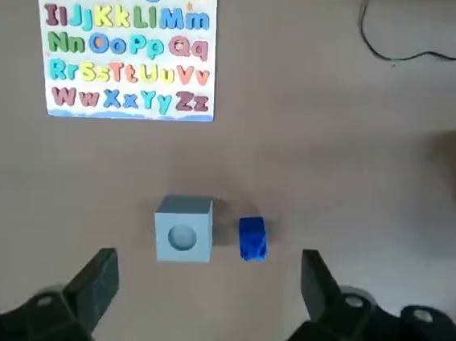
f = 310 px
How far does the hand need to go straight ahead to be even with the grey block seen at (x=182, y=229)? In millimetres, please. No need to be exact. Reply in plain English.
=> 364 mm or so.
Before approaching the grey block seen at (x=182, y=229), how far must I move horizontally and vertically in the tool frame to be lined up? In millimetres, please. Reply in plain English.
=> Aligning the claw with the grey block seen at (x=182, y=229) in the gripper frame takes 75 mm to the left and 129 mm down.
